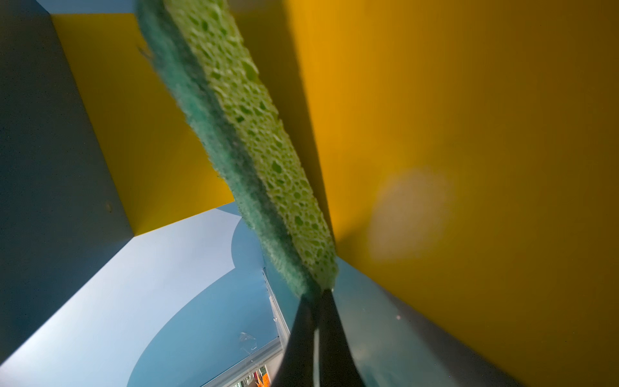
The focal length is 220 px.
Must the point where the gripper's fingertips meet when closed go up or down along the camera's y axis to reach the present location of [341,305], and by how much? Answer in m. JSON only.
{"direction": "down", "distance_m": 0.022}

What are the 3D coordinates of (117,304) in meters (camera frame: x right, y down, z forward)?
(-0.369, 0.229, 0.412)

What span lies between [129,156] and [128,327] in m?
0.424

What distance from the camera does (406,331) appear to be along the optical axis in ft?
0.262

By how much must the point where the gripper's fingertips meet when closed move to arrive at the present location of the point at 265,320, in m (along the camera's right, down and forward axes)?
(-0.135, 0.347, 0.547)

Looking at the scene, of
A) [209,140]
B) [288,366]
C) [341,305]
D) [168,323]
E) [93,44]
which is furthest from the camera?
[168,323]

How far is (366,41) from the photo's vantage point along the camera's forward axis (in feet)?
0.151

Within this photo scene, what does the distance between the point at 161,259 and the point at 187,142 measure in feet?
1.026

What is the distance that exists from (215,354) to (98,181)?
603mm

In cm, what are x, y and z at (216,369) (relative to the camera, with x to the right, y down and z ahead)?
(-26.8, 50.7, 60.8)

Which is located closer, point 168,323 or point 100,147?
point 100,147

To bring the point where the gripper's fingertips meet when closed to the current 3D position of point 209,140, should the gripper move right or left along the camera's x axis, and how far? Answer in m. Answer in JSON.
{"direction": "left", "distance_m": 0.038}

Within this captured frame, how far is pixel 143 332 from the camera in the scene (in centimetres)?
45.9

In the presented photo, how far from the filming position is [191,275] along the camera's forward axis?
18.46 inches

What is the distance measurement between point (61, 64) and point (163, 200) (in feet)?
0.437

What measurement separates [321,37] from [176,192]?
23.4 centimetres

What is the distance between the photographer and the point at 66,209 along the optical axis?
0.138 metres

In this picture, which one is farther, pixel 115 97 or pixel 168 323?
pixel 168 323

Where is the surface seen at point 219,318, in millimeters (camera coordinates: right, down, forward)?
(-235, 337, 549)

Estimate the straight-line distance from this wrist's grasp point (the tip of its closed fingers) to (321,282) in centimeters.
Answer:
1.1

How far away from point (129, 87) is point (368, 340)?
0.281 metres

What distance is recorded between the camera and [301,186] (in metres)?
0.087

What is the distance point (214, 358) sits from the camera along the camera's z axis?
1.941 ft

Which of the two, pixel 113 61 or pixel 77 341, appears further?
pixel 77 341

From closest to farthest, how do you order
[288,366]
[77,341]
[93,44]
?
[288,366] < [93,44] < [77,341]

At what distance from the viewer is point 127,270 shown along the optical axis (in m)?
0.400

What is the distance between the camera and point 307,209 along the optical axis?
8.9 cm
